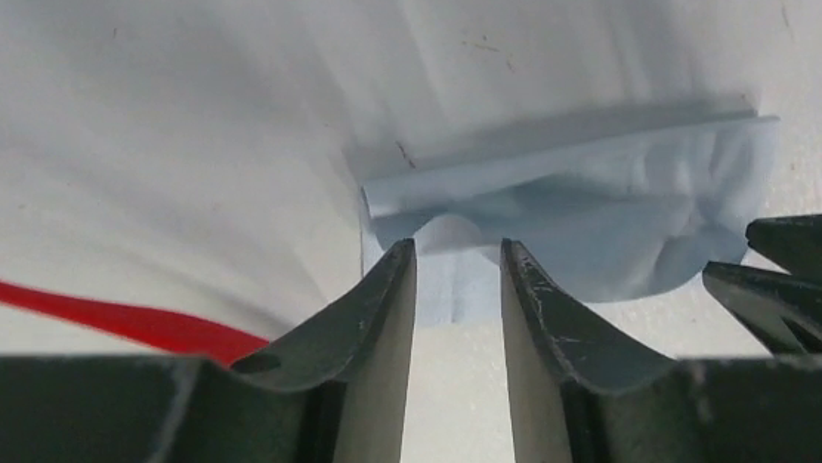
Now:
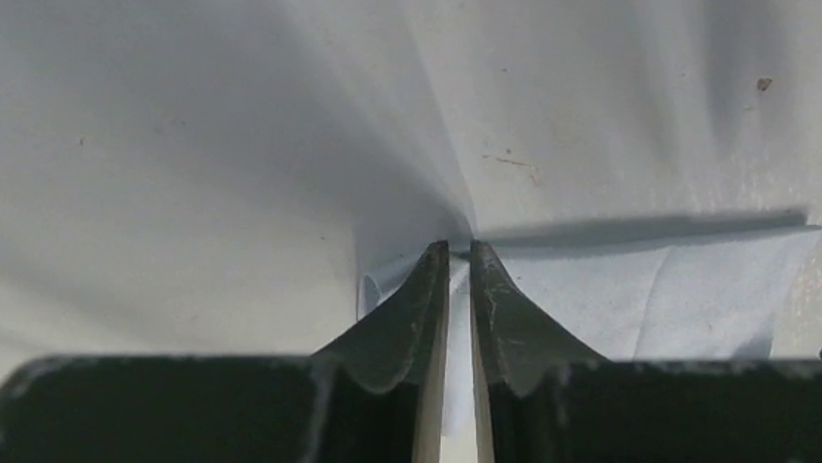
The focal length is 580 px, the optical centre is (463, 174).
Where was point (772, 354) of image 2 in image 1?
[748, 247]
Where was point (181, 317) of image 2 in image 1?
[202, 209]
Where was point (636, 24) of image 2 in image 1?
out of view
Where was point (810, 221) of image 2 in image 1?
[764, 109]
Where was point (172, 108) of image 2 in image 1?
[190, 0]
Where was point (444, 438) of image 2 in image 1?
[450, 338]
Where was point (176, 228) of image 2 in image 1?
[196, 117]
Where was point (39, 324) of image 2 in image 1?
[75, 217]
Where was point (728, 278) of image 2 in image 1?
[696, 166]
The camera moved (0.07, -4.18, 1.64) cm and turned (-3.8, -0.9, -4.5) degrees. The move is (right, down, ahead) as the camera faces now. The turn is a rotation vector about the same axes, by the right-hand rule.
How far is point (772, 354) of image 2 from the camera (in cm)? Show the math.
Same point in image 1: (748, 247)
Lens distortion: small
Corrected for the turn = (748, 247) rotated by (3.8, 0.9, 4.5) degrees = (752, 231)
Parallax in y = 231 - 354 = -123 px
Pixels from centre = 231 - 174 = 57 px
Depth = (focal length * move down - pixels from centre * move ahead) / parallax = (580 * (-4.18) - 57 * 1.64) / (-123) = (-2424.4 - 93.48) / (-123) = -2517.88 / (-123) = 20.5 cm
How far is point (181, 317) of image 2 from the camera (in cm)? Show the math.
Same point in image 1: (202, 209)
Lens distortion: small
Corrected for the turn = (202, 209) rotated by (3.8, 0.9, 4.5) degrees = (213, 150)
Parallax in y = 150 - 317 = -167 px
Pixels from centre = 150 - 174 = -24 px
Depth = (focal length * move down - pixels from centre * move ahead) / parallax = (580 * (-4.18) - (-24) * 1.64) / (-167) = (-2424.4 - (-39.36)) / (-167) = -2385.04 / (-167) = 14.3 cm
